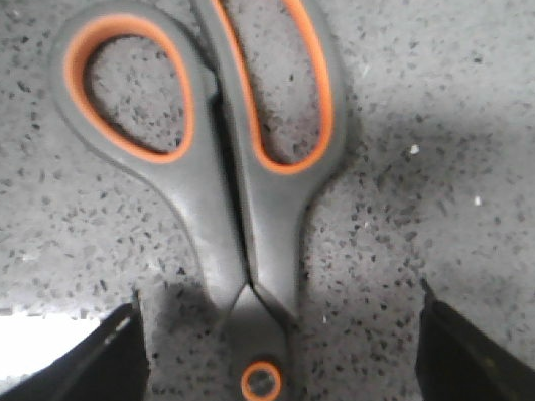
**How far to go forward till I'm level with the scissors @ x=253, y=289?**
About 0.019 meters

